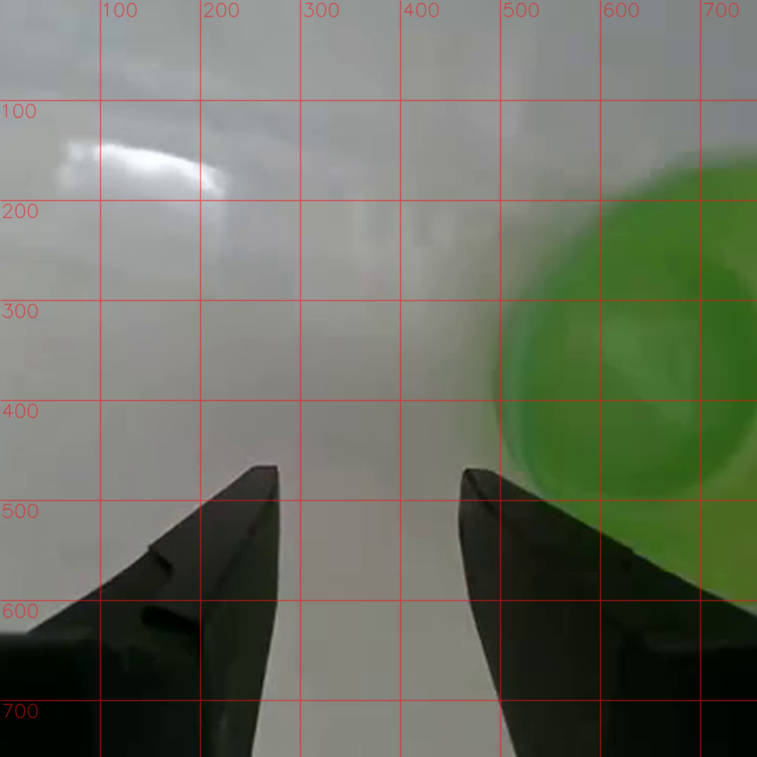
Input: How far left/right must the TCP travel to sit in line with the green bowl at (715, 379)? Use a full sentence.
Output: The lateral shift required before the jaws line up with the green bowl at (715, 379) is 13.1cm to the right.
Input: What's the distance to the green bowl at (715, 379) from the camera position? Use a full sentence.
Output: From the lens, the green bowl at (715, 379) is about 22.8cm away.
